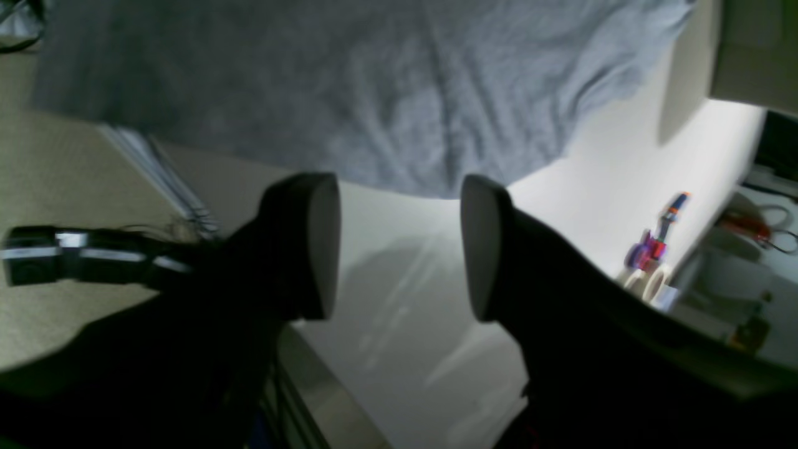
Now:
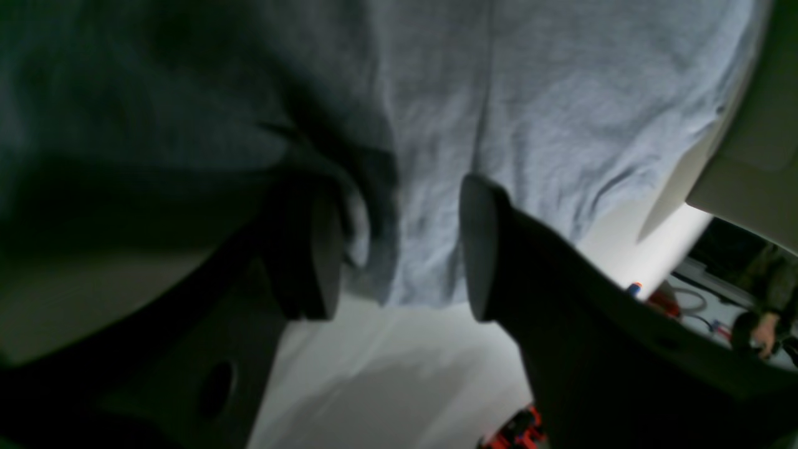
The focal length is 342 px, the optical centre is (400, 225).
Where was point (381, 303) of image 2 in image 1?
[364, 188]
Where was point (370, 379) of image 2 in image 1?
[385, 258]
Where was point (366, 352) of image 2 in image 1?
[371, 232]
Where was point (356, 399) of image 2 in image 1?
[381, 277]
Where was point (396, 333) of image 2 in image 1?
[389, 217]
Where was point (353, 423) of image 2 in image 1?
[387, 300]
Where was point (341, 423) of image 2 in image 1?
[377, 298]
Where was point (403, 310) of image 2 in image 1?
[385, 196]
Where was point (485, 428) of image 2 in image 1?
hidden
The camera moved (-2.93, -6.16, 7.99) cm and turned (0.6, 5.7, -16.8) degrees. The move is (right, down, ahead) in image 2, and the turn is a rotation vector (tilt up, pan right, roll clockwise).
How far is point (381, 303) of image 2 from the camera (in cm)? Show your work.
Same point in image 1: (364, 188)
Lens distortion: small
Without the rotation = (364, 188) rotated by (-0.6, -5.7, 16.8) degrees = (342, 177)
Parallax in y = 177 - 303 = -126 px
Pixels from centre = 177 - 225 = -48 px
Depth = (focal length × move down - pixels from centre × move ahead) / parallax = (342 × (-6.16) - (-48) × 7.99) / (-126) = (-2106.72 - (-383.52)) / (-126) = -1723.2 / (-126) = 13.7 cm
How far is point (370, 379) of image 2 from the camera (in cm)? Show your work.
Same point in image 1: (385, 258)
Lens distortion: small
Without the rotation = (385, 258) rotated by (-0.6, -5.7, 16.8) degrees = (342, 251)
Parallax in y = 251 - 379 = -128 px
Pixels from centre = 251 - 225 = 26 px
Depth = (focal length × move down - pixels from centre × move ahead) / parallax = (342 × (-6.16) - 26 × 7.99) / (-128) = (-2106.72 - 207.74) / (-128) = -2314.46 / (-128) = 18.1 cm
